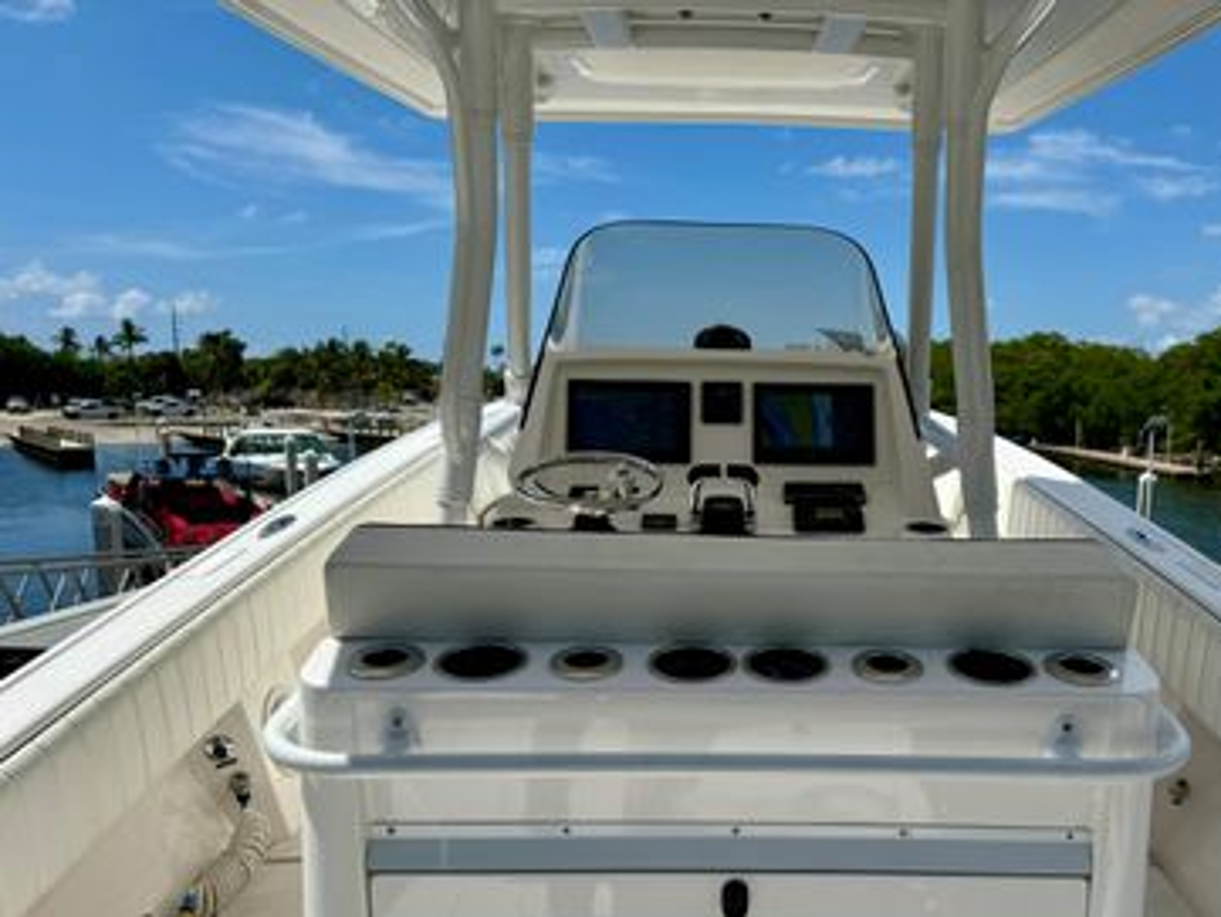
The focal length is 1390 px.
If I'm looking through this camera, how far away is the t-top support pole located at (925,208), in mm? Approximately 4726 mm.
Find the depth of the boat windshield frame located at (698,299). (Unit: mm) About 4653 mm from the camera.
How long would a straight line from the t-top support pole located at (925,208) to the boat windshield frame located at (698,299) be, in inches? ~32.8 in
